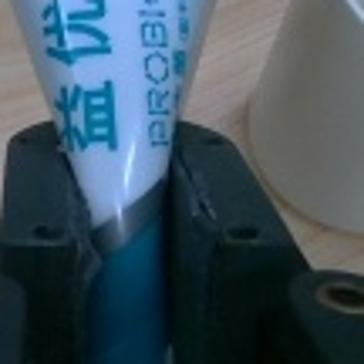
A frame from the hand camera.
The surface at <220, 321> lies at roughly 82 mm from the camera.
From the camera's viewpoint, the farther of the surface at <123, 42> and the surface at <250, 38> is the surface at <250, 38>.
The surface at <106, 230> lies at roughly 92 mm from the camera.
